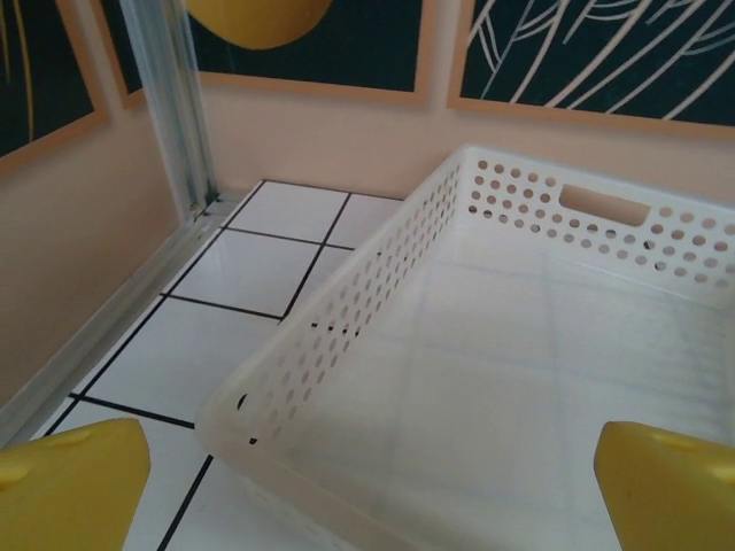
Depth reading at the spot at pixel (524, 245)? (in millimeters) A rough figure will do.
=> 413
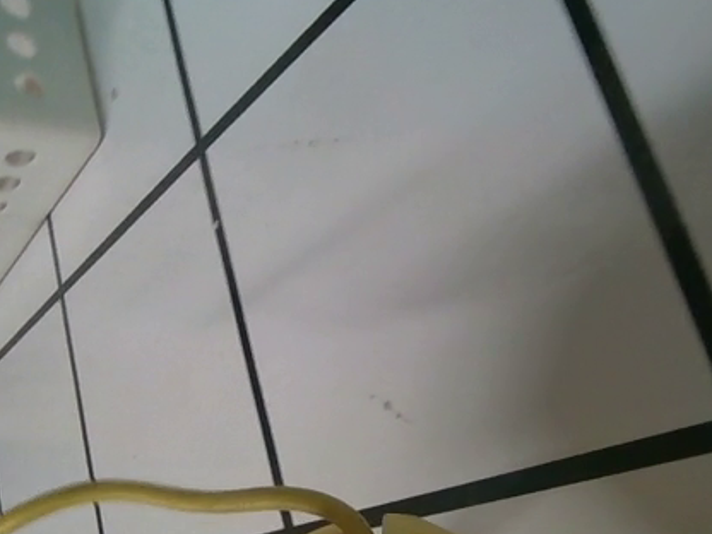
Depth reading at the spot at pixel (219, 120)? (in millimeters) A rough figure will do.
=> 173
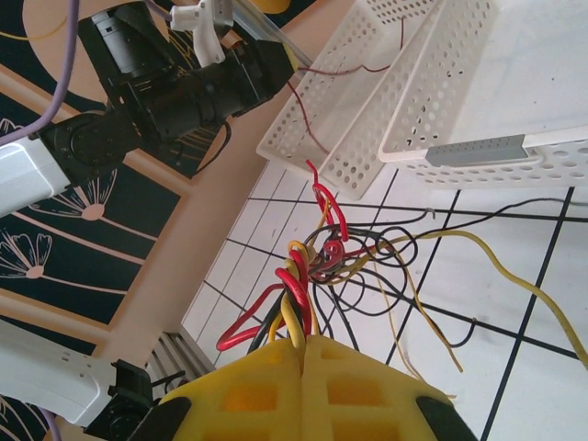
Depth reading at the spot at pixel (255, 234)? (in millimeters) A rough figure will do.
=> 684
